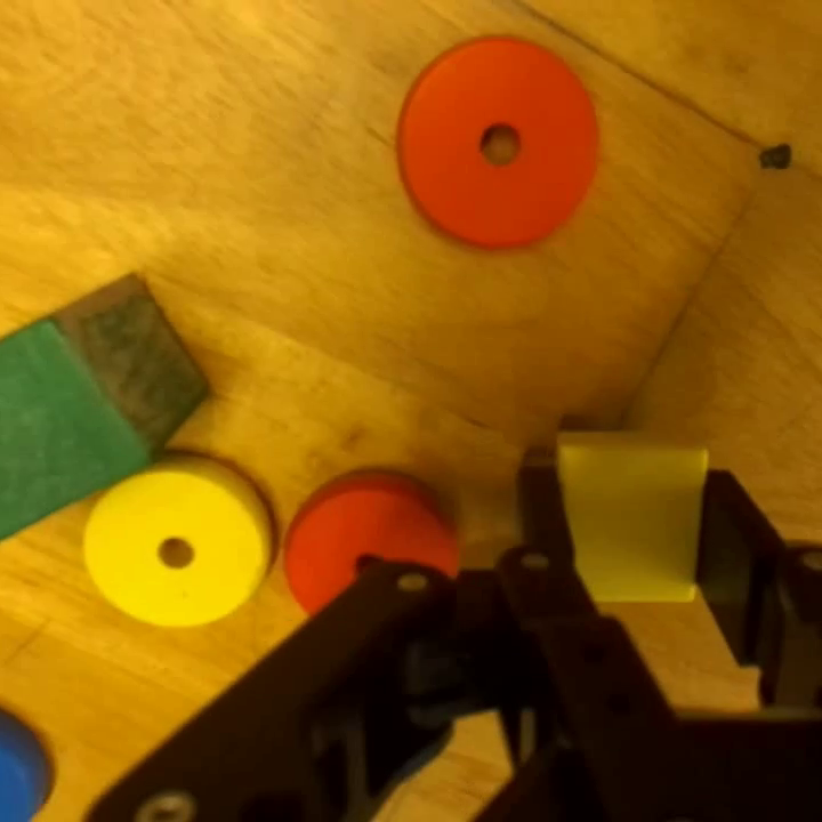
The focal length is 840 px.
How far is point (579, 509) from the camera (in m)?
0.160
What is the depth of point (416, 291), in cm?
16.9
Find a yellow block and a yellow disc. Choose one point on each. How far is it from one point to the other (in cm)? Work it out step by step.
Yellow block: at (629, 475), depth: about 15.8 cm
Yellow disc: at (178, 532), depth: about 17.6 cm
Offset across the image: about 9.2 cm
Depth offset = 17.6 - 15.8 = 1.8 cm
Straight-line distance = sqrt(offset across the image^2 + depth offset^2) = sqrt(9.2^2 + 1.8^2) = 9.4 cm
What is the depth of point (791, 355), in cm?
17.6
